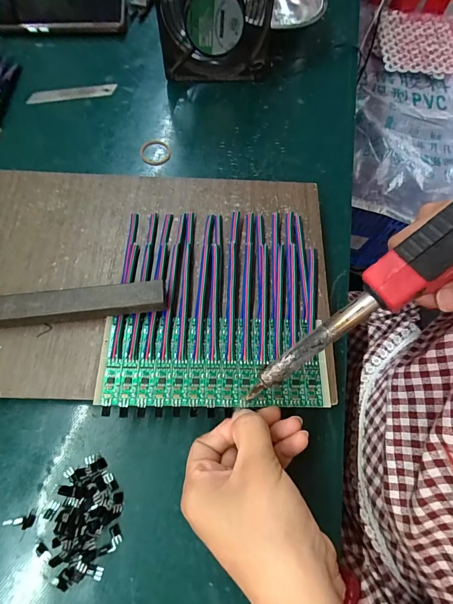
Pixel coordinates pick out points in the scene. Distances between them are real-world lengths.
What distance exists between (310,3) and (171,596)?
0.645 m

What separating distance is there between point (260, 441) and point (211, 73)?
41.3 centimetres

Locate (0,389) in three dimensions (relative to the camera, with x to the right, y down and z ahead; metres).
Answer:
(-0.160, 0.062, 0.235)

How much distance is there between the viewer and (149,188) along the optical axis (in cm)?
30.3

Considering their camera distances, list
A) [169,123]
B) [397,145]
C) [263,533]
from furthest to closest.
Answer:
1. [397,145]
2. [169,123]
3. [263,533]

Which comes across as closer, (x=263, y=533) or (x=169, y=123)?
(x=263, y=533)

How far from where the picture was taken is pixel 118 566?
223 millimetres

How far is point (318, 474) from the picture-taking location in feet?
0.791

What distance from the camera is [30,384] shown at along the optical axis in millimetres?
236

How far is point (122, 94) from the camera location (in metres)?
0.388

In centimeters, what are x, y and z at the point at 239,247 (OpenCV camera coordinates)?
(1.1, -4.6, 28.2)

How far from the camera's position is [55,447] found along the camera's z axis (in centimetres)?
25.0

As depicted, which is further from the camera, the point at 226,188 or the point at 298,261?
the point at 226,188

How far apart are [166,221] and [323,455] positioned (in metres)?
0.227

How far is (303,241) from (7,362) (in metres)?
0.251

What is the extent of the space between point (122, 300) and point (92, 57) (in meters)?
0.354

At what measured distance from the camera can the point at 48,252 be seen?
27.6 centimetres

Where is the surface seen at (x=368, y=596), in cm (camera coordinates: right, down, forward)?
(12.4, 25.8, 29.1)

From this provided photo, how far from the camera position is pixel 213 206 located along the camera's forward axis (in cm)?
29.8

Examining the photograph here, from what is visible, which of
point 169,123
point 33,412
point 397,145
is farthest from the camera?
point 397,145

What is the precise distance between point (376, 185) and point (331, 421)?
0.670 metres

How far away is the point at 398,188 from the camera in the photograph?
0.750 meters

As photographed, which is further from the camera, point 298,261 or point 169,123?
point 169,123
